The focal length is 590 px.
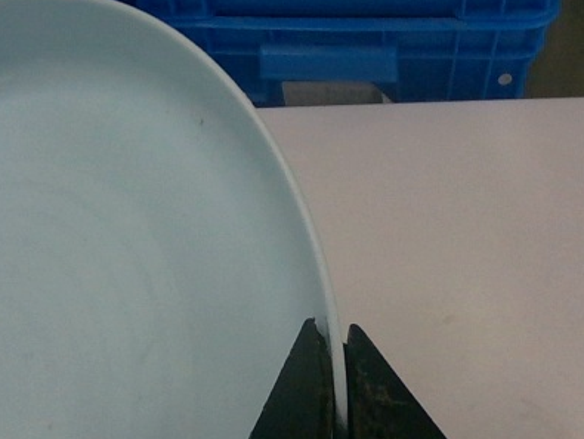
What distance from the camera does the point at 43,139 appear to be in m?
0.138

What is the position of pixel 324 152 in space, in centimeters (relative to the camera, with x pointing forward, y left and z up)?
(41.5, -2.2, 4.7)

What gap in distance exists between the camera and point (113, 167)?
130 millimetres

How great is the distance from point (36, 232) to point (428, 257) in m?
0.261

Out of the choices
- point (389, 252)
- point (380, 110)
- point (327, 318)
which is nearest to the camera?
point (327, 318)

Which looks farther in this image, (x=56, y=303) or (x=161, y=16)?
(x=161, y=16)

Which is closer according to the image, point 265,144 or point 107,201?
point 265,144

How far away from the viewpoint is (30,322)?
0.420 ft

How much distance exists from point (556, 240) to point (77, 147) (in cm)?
30.3

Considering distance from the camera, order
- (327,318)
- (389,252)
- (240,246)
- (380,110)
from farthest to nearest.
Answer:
(380,110), (389,252), (240,246), (327,318)

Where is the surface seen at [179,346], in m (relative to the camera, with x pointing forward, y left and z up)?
(0.116, 0.022, -0.025)

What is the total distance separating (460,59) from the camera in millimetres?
441

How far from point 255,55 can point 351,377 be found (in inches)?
16.02

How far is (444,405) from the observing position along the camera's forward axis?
295 mm

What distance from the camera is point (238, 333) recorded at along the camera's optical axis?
11.1cm

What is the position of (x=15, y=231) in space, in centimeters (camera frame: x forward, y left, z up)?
(13.6, 6.4, -0.3)

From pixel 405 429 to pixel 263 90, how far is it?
0.436 metres

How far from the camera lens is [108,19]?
0.394ft

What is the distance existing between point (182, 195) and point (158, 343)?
0.098ft

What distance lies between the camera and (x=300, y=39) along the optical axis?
440 mm

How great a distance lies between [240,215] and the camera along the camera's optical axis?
0.375 feet

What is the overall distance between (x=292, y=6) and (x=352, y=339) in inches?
14.94

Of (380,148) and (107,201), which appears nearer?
(107,201)
